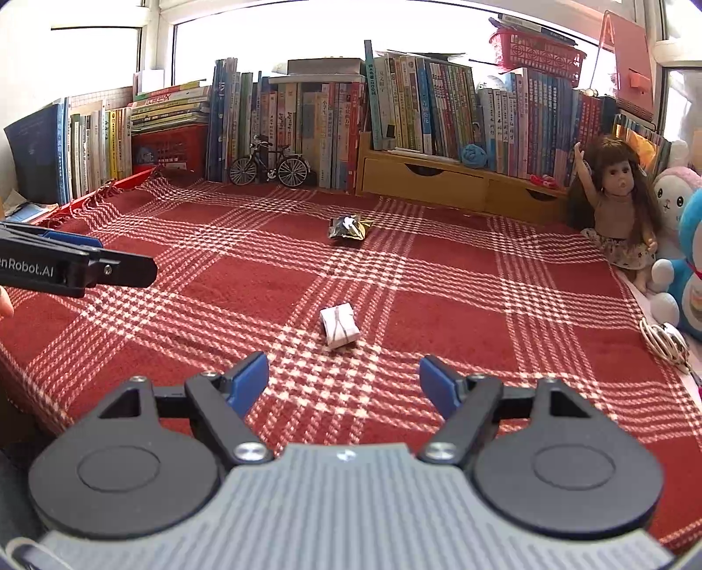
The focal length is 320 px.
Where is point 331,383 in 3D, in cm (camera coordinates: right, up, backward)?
(-1.1, -7.4, -22.4)

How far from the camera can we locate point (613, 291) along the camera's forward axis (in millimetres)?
352

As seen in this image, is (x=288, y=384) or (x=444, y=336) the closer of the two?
(x=288, y=384)

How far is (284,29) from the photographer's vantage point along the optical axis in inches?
27.75

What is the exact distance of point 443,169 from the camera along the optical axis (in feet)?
1.93

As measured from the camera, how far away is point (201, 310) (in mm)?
284

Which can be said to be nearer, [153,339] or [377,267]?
[153,339]

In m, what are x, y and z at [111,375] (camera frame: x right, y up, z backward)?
(-0.185, -0.076, -0.201)

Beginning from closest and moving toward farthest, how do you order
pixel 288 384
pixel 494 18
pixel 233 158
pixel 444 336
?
pixel 288 384 → pixel 444 336 → pixel 494 18 → pixel 233 158

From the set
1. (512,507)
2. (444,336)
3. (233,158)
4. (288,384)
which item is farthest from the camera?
(233,158)

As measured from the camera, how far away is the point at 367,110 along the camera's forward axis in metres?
0.61

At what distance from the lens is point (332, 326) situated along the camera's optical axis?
0.857 ft

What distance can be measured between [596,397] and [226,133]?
0.79 metres

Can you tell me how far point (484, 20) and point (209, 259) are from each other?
0.81 m

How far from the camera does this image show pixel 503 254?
442mm

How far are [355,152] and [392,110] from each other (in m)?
0.13

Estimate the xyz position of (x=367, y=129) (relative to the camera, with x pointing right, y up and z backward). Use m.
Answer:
(0.043, 0.309, -0.624)

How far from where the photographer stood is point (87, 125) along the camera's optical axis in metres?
0.50

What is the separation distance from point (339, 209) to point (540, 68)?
0.53 m

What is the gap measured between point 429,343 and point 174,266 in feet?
0.94

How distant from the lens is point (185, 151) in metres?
0.67

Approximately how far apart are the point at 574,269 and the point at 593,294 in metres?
0.07

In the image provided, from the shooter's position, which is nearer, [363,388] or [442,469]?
[442,469]
